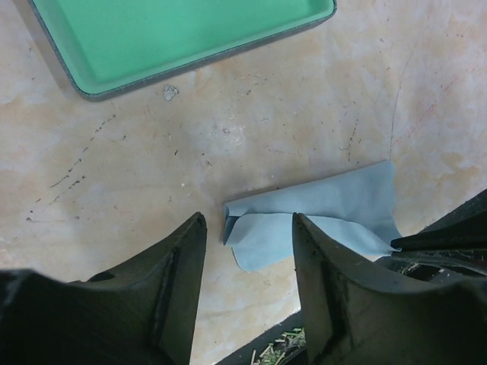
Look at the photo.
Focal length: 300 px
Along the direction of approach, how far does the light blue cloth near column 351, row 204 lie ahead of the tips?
4.4 centimeters.
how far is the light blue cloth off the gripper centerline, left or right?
Right: 7.3 centimeters.
